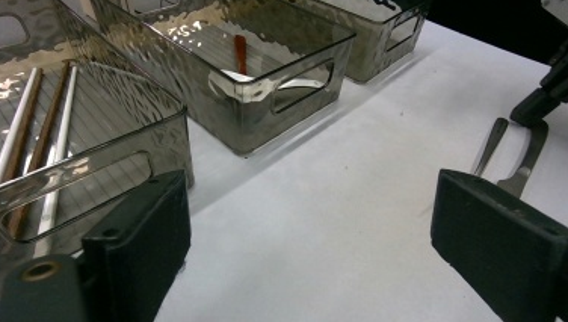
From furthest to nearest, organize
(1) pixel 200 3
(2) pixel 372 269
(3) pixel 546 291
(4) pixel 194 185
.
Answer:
(1) pixel 200 3, (4) pixel 194 185, (2) pixel 372 269, (3) pixel 546 291

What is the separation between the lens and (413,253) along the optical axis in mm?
243

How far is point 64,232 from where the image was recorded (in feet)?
0.65

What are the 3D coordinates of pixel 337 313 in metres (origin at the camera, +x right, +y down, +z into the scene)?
(0.034, 0.097, 0.207)

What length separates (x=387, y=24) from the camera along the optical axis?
359 millimetres

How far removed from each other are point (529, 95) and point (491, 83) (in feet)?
0.26

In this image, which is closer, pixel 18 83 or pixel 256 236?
pixel 256 236

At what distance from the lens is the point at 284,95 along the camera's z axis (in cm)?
31.8

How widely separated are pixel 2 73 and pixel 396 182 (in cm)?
41.4

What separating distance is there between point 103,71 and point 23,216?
158 millimetres

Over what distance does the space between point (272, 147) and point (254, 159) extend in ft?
0.08

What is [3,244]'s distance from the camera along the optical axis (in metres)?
0.17

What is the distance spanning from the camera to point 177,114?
211mm

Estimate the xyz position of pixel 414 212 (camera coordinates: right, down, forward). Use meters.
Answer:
(0.108, 0.043, 0.270)

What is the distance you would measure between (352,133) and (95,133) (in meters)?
0.24

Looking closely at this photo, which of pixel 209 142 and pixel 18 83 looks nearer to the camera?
pixel 209 142

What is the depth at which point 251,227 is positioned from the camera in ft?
0.81

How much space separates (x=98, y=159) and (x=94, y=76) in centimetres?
21.0

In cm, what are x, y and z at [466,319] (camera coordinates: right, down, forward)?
(11.9, 10.4, 21.1)

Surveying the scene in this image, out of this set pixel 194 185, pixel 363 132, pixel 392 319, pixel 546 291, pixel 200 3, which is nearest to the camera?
pixel 546 291

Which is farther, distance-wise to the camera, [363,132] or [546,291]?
[363,132]

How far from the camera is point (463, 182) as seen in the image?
8.3cm

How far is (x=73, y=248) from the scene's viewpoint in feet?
0.69
